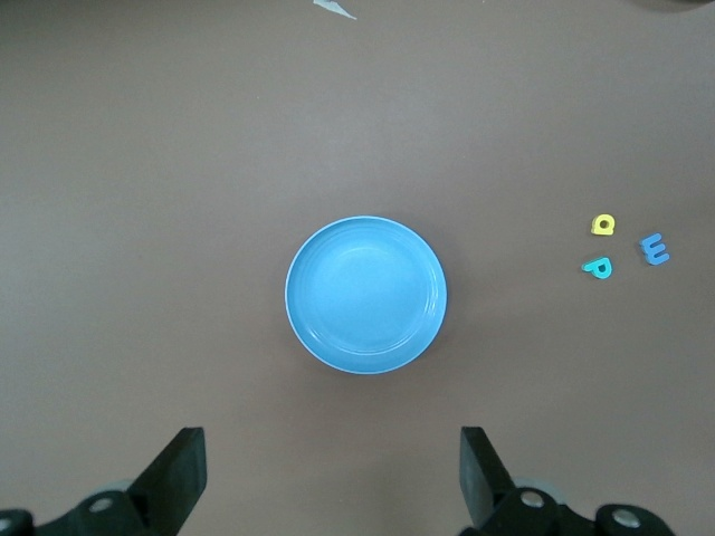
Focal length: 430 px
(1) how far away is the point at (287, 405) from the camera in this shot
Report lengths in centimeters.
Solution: about 58.0cm
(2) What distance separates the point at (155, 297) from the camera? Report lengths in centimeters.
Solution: about 56.4cm
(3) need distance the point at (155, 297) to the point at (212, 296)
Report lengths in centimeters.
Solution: about 7.6cm
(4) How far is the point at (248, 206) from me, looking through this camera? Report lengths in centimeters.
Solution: about 54.2cm
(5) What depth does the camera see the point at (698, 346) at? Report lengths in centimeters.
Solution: about 54.9cm
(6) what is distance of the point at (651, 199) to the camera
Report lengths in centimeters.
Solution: about 52.4cm
